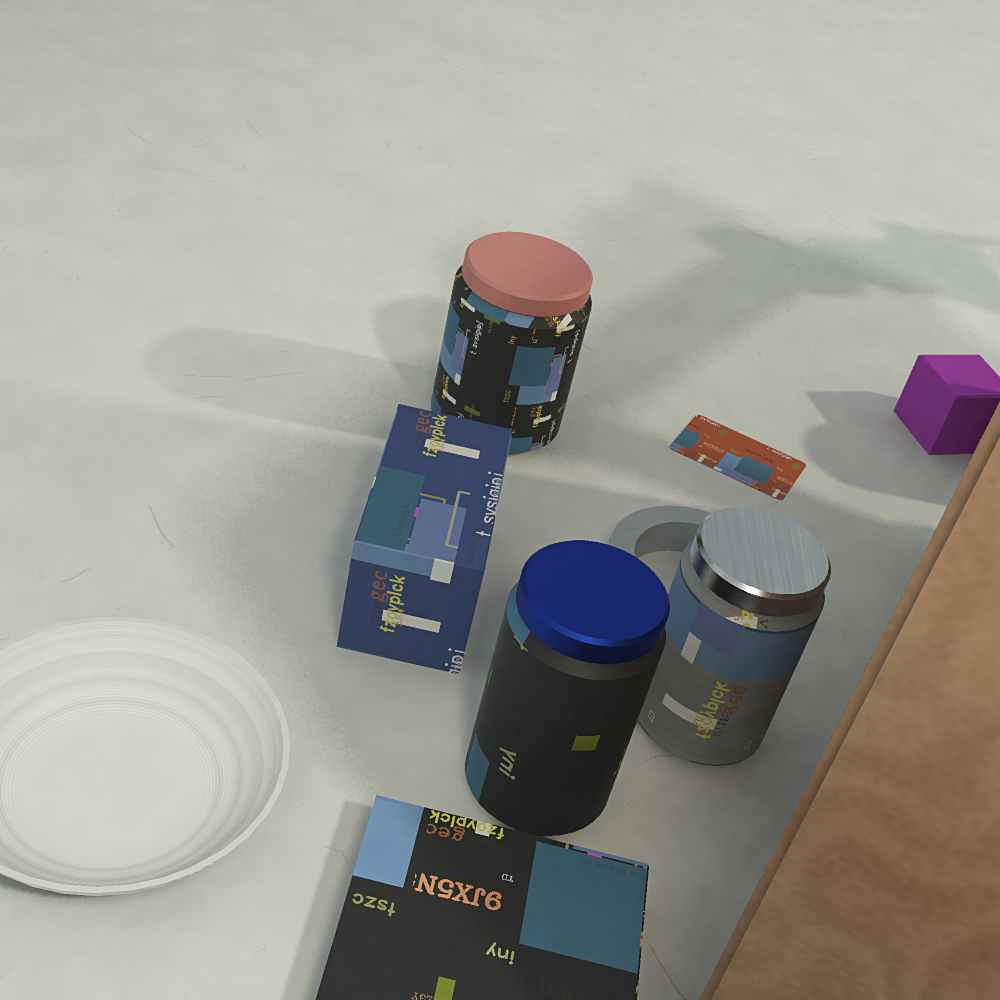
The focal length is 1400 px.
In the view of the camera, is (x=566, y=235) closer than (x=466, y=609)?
No

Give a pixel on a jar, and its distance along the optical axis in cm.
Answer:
[734,634], 67.9 cm

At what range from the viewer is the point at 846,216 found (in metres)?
1.316

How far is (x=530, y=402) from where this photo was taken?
893 mm

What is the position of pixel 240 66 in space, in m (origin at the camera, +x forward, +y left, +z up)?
(1.320, 0.245, 0.409)

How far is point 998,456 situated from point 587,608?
30.5 centimetres

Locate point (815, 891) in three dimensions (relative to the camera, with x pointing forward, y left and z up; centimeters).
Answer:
(42.5, -9.6, -11.9)

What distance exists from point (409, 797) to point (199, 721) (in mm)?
110

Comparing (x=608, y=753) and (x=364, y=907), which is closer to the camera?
(x=364, y=907)

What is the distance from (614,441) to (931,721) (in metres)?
0.596

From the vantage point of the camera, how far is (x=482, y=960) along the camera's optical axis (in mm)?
591

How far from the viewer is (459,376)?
894 mm

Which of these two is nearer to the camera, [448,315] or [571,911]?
[571,911]

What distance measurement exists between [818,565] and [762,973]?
10.77 inches

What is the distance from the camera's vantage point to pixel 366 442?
2.973 feet

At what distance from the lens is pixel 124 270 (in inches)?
39.76

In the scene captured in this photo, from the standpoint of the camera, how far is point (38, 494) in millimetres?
809

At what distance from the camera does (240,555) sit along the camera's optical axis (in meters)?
0.802
